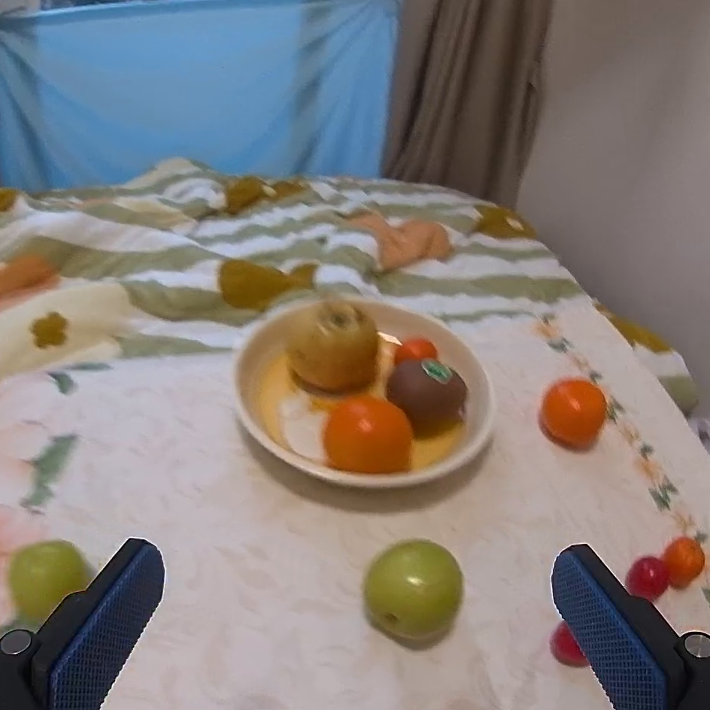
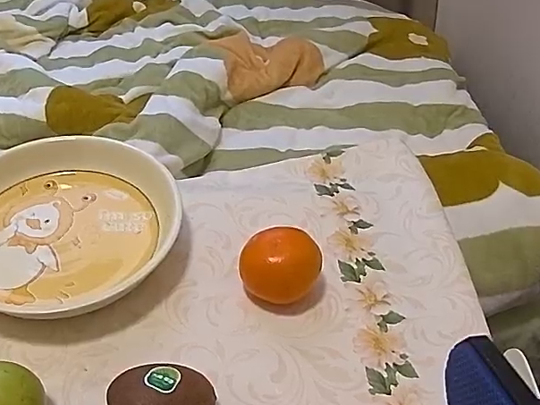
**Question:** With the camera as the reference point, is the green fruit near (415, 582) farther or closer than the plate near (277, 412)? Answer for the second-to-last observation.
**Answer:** Closer

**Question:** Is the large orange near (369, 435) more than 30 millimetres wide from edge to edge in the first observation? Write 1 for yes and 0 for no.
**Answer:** 1

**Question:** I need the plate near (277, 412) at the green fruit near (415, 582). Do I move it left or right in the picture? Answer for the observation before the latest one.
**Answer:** Right

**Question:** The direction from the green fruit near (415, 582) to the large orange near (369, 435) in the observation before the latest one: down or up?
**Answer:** Up

